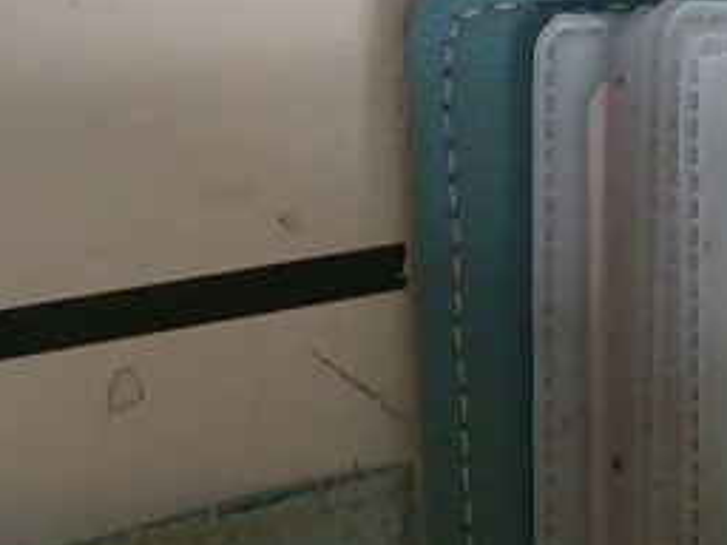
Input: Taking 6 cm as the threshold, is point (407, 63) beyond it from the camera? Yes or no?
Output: Yes
